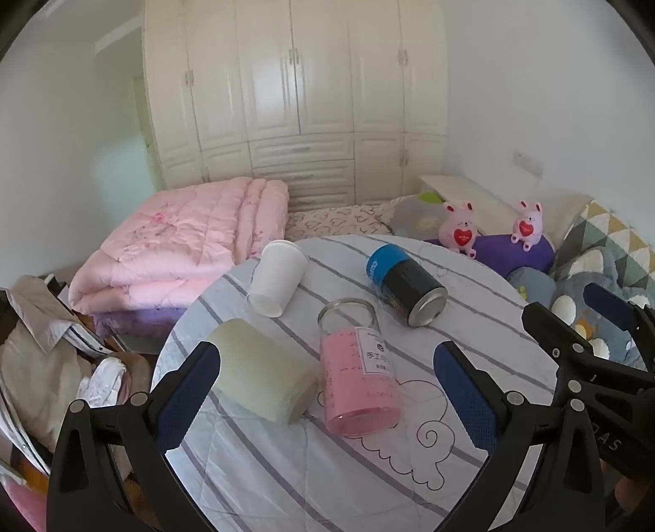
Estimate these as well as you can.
Point (179, 202) is how far from point (234, 309)? Give it in inches. Roughly is fine.
=> 47 in
checking depth order, point (451, 434) or point (234, 309) nearer the camera?
=> Point (451, 434)
What depth would a depth sensor at the camera report for point (297, 73)? Give it in inches. Roughly is fine.
=> 58 in
Does point (179, 202) appear closer to the camera than point (137, 141) in this picture?
=> Yes
Judging from the image, how far is point (491, 362) from point (252, 380)? Give it in inches. Roughly is fine.
=> 11 in
Point (252, 380) — depth? Give it in inches. Roughly is fine.
=> 8 in
I need the actual distance from point (451, 434) to point (297, 73), not the on-screen one. Give it in inches. Roughly is fine.
=> 80 in
How far back from the lens is point (491, 362)? Give it in inches. Roughly is fine.
=> 10 in
